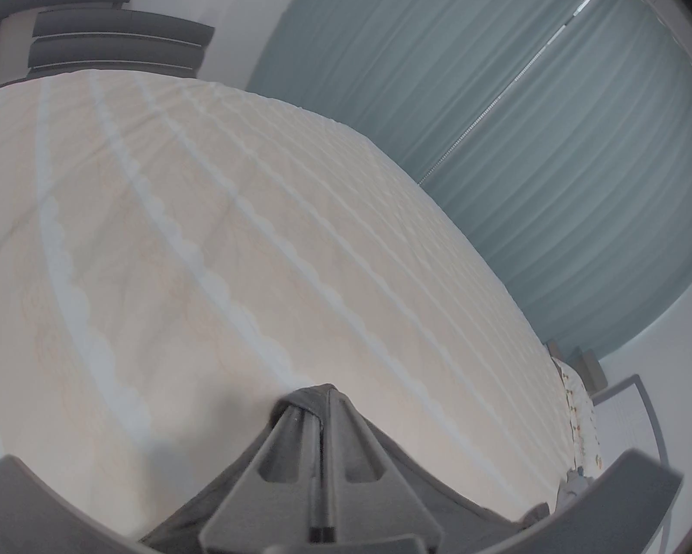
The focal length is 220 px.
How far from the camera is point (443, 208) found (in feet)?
4.091

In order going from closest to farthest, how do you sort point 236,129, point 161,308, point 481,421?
1. point 161,308
2. point 481,421
3. point 236,129

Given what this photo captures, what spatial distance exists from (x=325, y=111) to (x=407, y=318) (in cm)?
161.0

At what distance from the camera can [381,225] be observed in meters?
0.350

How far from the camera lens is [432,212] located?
0.747m

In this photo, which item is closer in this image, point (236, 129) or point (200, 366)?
point (200, 366)

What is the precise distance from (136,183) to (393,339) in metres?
0.258

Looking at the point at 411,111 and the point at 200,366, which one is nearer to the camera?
the point at 200,366

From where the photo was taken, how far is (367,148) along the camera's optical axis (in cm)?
76.2

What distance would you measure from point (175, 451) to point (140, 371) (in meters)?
0.040

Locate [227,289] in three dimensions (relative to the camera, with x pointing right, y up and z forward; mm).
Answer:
(-74, -8, 129)

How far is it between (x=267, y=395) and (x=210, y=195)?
0.166 m

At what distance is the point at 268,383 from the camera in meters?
0.112

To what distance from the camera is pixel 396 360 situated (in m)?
0.189

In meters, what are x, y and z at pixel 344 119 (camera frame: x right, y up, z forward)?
(0.013, 1.033, 1.299)

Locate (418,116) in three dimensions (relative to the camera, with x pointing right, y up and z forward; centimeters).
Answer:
(43.6, 91.2, 110.2)

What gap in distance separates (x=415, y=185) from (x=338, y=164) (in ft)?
1.896

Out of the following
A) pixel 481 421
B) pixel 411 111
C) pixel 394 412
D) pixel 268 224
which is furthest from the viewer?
pixel 411 111

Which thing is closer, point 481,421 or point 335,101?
point 481,421

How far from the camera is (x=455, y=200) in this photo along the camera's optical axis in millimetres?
1201

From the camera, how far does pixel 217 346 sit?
10.6 cm

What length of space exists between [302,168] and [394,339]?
26.5 cm

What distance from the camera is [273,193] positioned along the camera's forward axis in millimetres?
224
